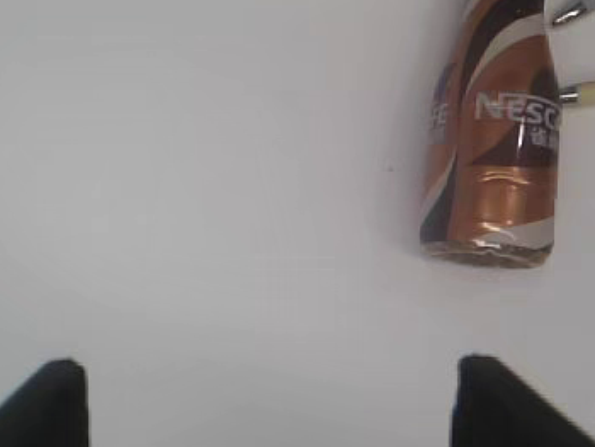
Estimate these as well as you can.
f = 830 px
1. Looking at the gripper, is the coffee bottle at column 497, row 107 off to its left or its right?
Right.
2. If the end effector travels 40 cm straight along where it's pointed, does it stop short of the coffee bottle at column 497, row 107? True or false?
False.
